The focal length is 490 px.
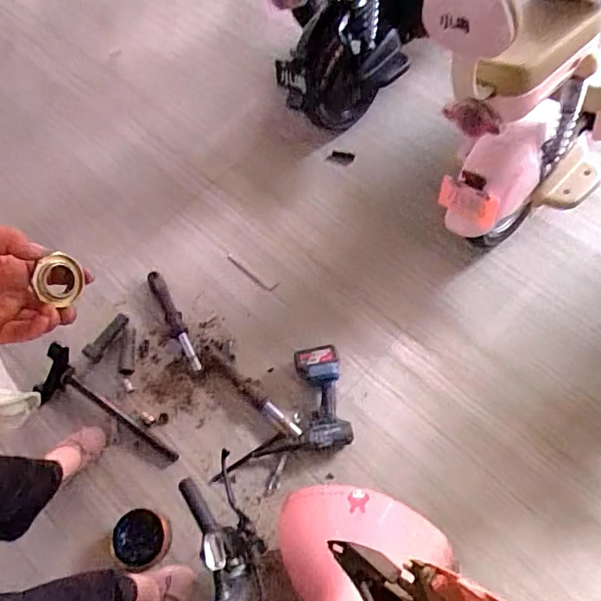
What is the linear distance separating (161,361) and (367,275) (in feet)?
2.028

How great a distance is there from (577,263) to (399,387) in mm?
644

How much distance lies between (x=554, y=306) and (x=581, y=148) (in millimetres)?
427

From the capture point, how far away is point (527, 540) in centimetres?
108.5

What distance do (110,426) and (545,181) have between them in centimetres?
124.7

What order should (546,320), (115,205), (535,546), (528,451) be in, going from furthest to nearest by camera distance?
(115,205)
(546,320)
(528,451)
(535,546)

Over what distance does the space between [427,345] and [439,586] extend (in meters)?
0.875

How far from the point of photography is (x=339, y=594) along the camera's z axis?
84.2 cm

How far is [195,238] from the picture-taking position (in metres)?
1.507

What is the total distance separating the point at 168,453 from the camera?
4.004ft

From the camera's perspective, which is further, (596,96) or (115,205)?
(115,205)

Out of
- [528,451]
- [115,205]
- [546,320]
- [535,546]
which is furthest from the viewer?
[115,205]

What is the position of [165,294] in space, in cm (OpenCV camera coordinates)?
(-37.9, -1.6, 138.5)

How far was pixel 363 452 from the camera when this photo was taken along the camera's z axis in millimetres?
1207

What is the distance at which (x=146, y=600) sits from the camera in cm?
104.7

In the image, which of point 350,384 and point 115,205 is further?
point 115,205

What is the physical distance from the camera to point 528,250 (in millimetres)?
1436

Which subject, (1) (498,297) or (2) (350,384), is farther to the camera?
(1) (498,297)

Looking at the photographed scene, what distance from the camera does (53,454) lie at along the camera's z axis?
1175 millimetres

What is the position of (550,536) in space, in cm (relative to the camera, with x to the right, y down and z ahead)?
(55.2, 52.2, 109.0)

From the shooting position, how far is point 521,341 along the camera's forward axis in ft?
4.409

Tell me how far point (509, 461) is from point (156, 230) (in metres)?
1.211

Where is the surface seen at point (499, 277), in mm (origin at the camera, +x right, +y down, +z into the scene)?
(568, -65, 1408)
